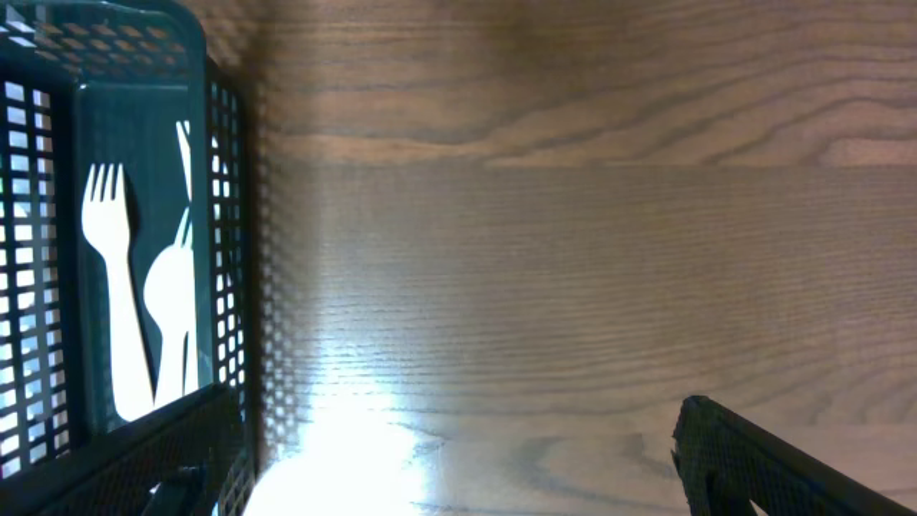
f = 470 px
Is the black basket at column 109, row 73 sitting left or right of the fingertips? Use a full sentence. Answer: To grasp the black basket, the jaws have to slide left.
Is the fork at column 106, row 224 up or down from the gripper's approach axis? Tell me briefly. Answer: Move the gripper down.
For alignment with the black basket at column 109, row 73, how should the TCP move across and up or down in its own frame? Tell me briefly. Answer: Move 19.9 centimeters to the left and 5.7 centimeters up.
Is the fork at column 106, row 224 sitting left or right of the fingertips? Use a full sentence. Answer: To grasp the fork at column 106, row 224, the jaws have to slide left.
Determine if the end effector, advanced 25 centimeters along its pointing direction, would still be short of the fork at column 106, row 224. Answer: No
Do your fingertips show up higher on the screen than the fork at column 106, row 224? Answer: No.
